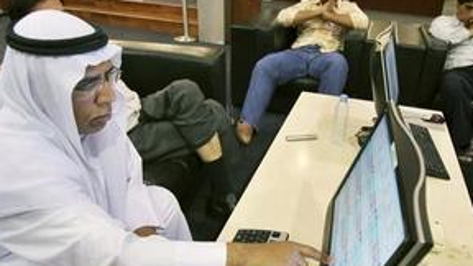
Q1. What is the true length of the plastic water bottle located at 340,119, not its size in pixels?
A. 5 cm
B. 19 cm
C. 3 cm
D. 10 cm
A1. B

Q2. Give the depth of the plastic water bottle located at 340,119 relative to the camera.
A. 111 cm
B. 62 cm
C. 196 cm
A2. C

